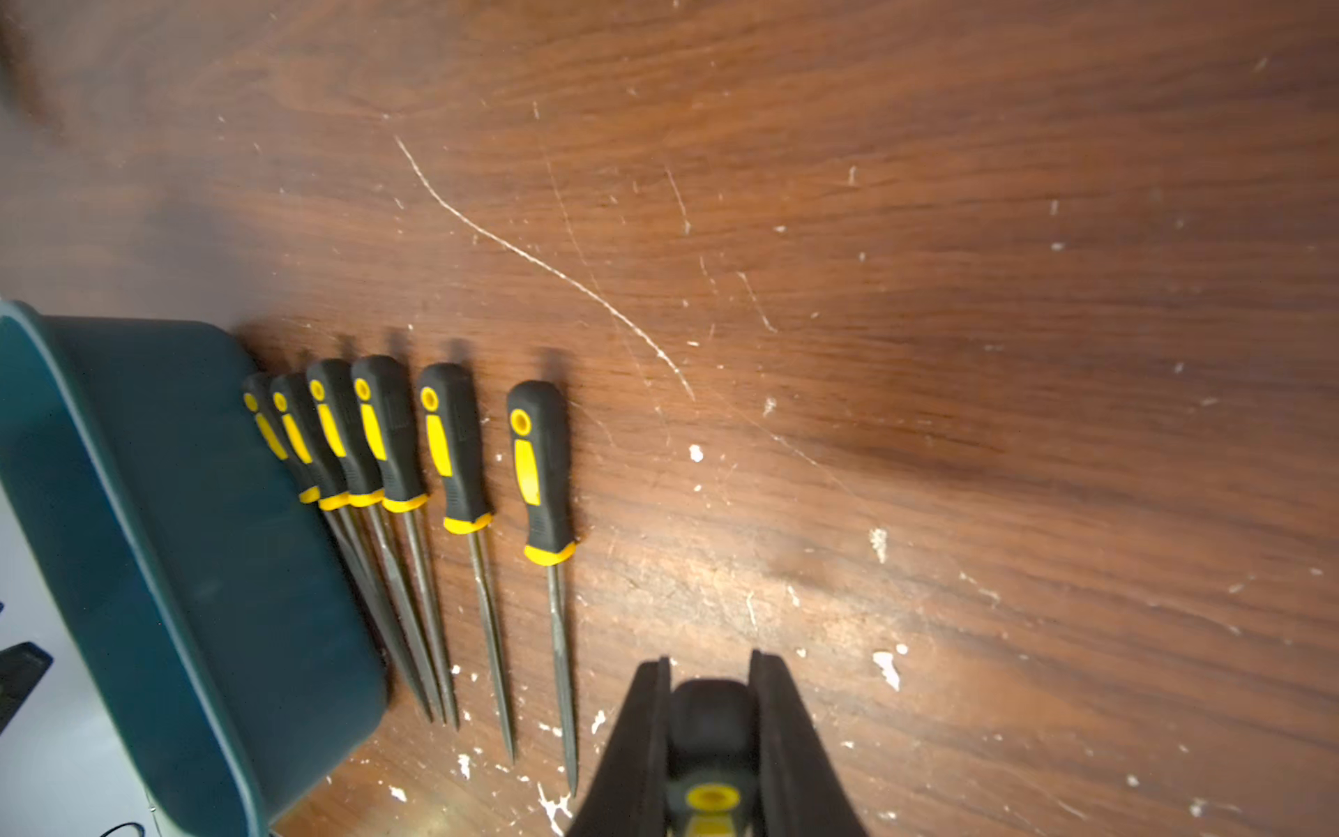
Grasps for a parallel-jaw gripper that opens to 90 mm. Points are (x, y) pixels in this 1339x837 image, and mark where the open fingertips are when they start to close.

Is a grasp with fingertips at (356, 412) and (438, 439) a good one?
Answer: No

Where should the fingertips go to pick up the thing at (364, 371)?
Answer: [[381, 326], [408, 531]]

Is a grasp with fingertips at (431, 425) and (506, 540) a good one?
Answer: No

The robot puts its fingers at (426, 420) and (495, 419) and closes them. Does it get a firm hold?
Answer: Yes

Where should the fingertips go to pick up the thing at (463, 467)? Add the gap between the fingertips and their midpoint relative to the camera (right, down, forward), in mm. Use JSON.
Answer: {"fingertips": [[418, 426], [506, 457]], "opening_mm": 47, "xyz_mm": [-88, 7, 184]}

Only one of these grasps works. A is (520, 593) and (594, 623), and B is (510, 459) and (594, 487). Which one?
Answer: B

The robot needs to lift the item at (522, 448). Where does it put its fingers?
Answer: [[547, 573], [558, 356]]

